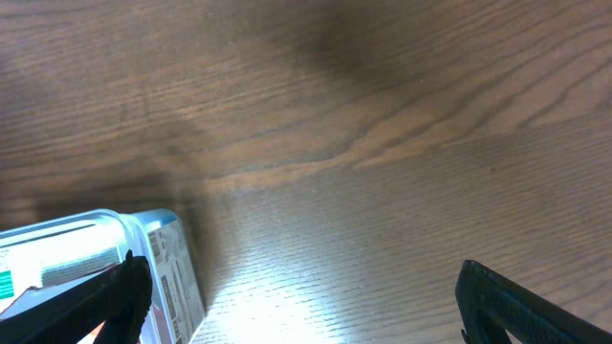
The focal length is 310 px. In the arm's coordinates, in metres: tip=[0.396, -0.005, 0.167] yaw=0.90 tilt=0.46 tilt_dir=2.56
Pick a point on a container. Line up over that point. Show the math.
Container: at (60, 248)
Where the gripper would land: (312, 217)
Offset right in the image ~ -0.177 m
Offset up in the image ~ -0.018 m
Image right, in the arm's axes = (cos(yaw), sin(yaw)) = (cos(0.90), sin(0.90)) = (0.622, 0.783)
Image up, in the arm's axes = (-sin(yaw), cos(yaw)) = (-0.783, 0.622)
Move = offset right * image right + offset up * image up = -0.177 * (0.622, 0.783) + (-0.018) * (-0.783, 0.622) = (-0.096, -0.150) m
Goal = tip + move = (0.396, -0.005) + (-0.096, -0.150) = (0.300, -0.155) m
Length of the move = sqrt((-0.096)**2 + (-0.150)**2) = 0.178 m
Already lined up (within 0.02 m)? 0.178 >= 0.02, so no
